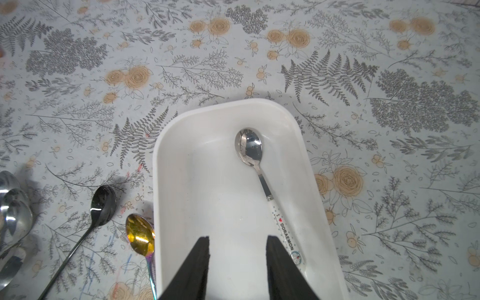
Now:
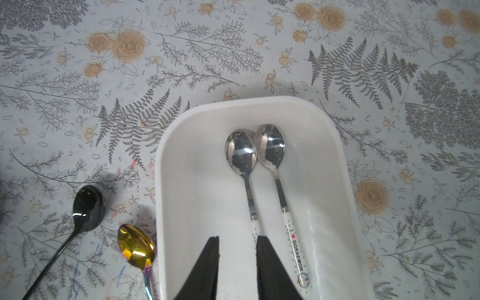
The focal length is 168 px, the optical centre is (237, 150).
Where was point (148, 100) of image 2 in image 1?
[151, 116]
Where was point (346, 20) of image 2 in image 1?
[311, 38]
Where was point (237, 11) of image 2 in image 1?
[221, 42]
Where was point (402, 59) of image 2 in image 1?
[363, 63]
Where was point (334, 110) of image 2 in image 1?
[306, 110]
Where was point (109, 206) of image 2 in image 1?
[120, 204]
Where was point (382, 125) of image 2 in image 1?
[350, 118]
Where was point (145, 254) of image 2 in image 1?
[148, 241]
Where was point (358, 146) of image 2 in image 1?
[330, 138]
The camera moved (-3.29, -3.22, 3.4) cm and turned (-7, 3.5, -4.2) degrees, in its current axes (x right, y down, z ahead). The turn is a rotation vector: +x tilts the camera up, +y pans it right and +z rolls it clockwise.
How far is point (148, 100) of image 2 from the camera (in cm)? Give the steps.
In image 1: (151, 116)
Lens distortion: small
With the camera's turn undone = (151, 116) rotated by (7, -3.5, 4.2) degrees = (138, 85)
Shift in y = 85 - 100 = -15 px
Pixels from centre = 85 - 150 = -65 px
Depth = (focal length * move down - pixels from centre * move ahead) / shift = (168 * (-3.22) - (-65) * 3.4) / (-15) = (-540.96 - (-221)) / (-15) = -319.96 / (-15) = 21.3 cm
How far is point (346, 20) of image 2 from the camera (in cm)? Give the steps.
In image 1: (311, 38)
Lens distortion: small, but non-square pixels can throw off triangulation
Estimated depth ≈ 24.4 cm
